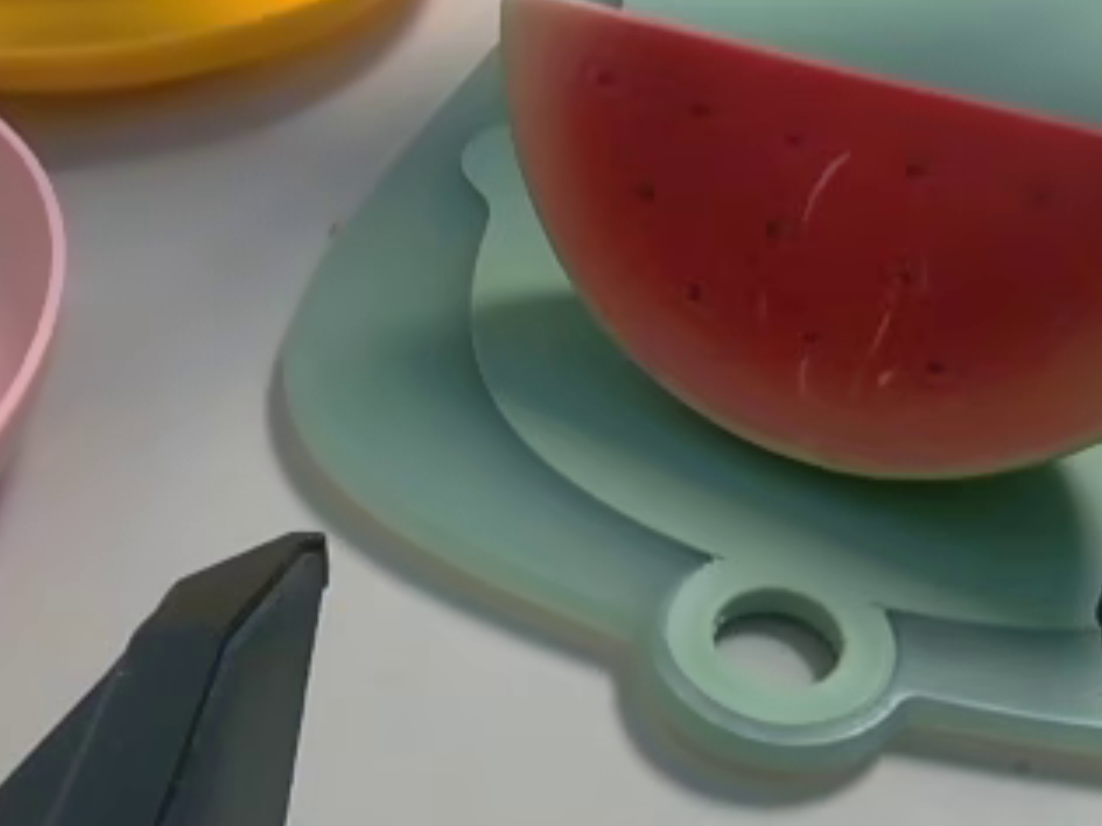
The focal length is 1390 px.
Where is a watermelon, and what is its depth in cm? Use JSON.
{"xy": [897, 281], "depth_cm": 21.3}
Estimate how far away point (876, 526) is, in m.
0.230
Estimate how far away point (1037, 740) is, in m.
0.207
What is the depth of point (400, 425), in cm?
25.0
